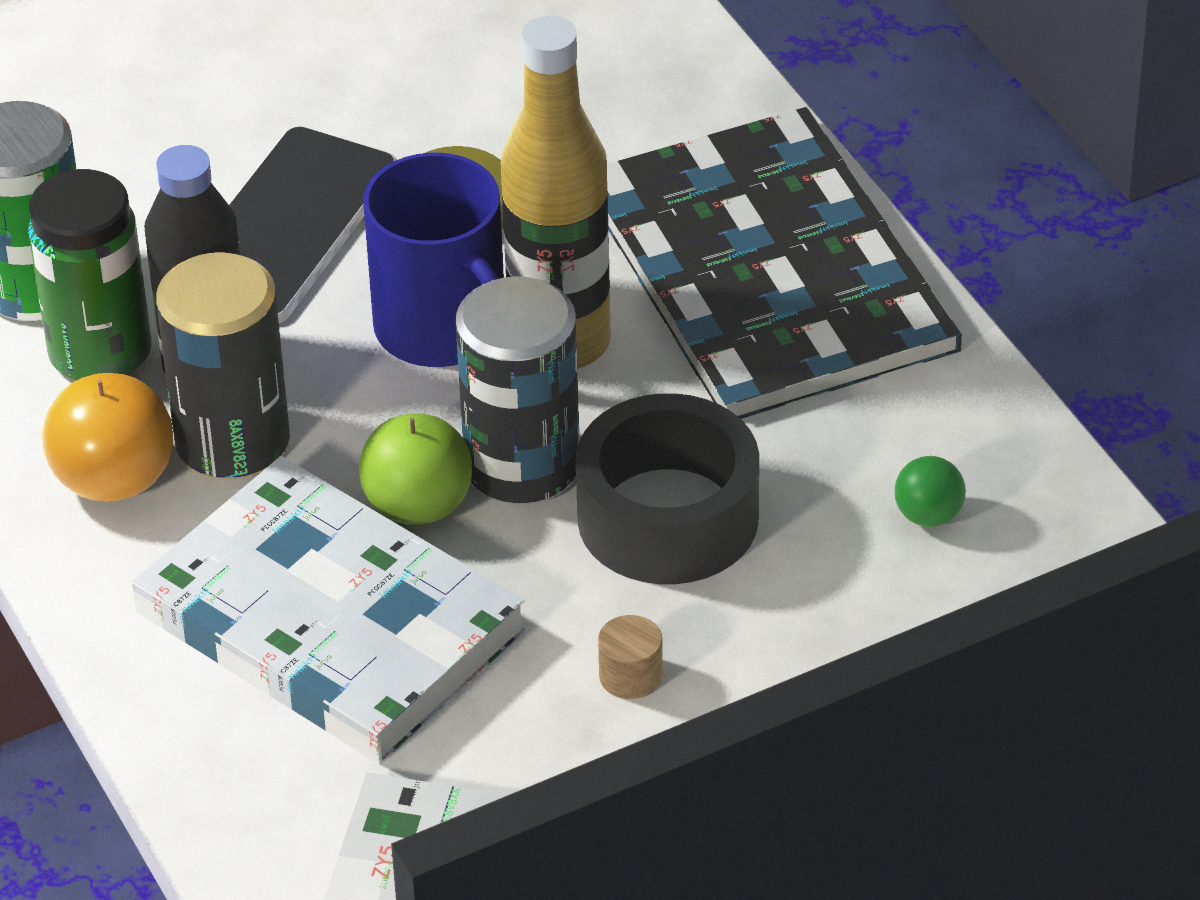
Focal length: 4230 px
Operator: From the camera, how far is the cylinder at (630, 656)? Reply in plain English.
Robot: Close to 2.27 meters.
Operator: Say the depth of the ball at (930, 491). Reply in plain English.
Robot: Roughly 2.34 meters from the viewpoint.
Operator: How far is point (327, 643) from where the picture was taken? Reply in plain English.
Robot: Somewhere near 2.29 meters.
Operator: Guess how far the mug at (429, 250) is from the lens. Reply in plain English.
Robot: Close to 2.40 meters.
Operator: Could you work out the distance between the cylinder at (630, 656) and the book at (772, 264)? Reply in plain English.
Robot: It comes to 0.33 meters.
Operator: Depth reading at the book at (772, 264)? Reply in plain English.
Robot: Somewhere near 2.50 meters.
